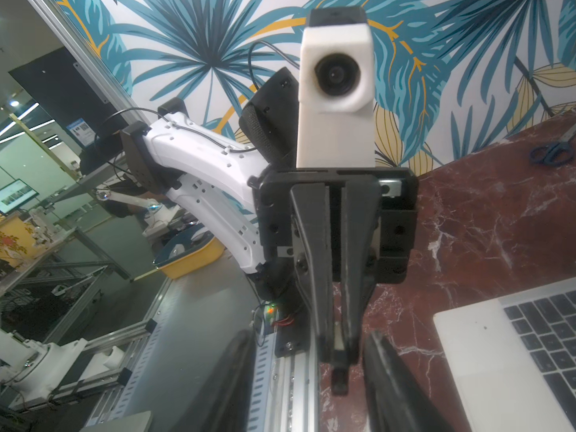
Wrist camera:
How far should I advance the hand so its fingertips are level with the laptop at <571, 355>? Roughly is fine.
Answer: 135 mm
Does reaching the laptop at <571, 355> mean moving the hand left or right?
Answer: right
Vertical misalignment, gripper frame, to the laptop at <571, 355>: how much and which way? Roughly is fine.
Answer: 207 mm down
